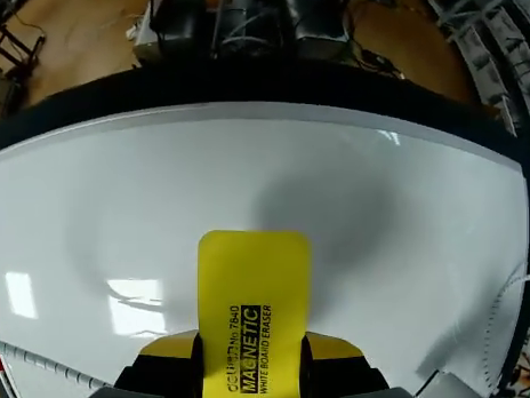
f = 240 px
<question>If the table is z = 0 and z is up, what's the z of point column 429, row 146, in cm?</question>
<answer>0.0</answer>
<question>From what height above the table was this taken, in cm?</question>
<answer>18.2</answer>
